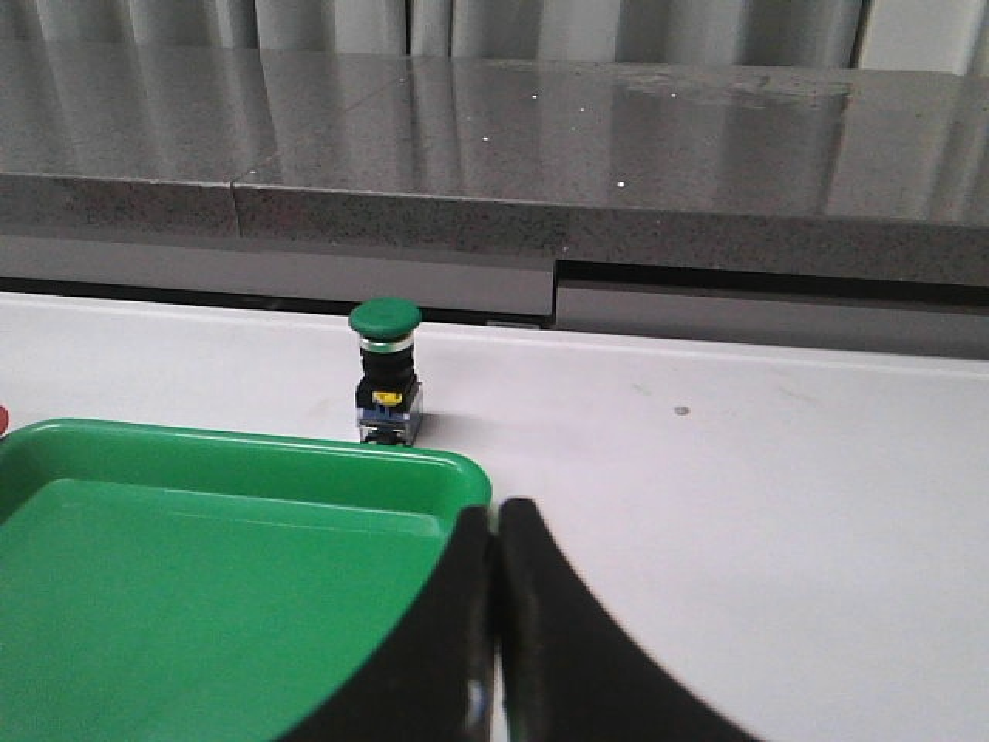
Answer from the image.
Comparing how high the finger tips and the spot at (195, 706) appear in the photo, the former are higher.
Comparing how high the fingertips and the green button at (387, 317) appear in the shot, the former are lower.
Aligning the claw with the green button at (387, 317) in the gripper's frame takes 2.3 in to the left and 2.0 in down.
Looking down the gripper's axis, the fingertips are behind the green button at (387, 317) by 11.1 in.
